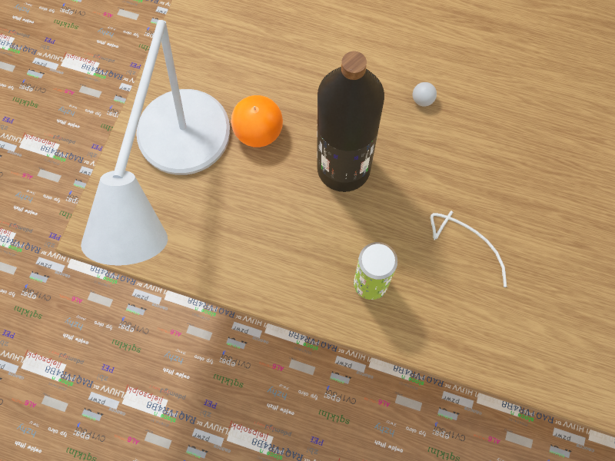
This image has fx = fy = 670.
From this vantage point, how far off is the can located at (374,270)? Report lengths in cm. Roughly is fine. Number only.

91

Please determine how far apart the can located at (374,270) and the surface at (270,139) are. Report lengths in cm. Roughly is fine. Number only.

30

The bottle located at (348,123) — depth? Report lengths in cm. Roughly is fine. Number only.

87

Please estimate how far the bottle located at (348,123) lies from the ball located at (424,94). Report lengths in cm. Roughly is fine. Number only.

29

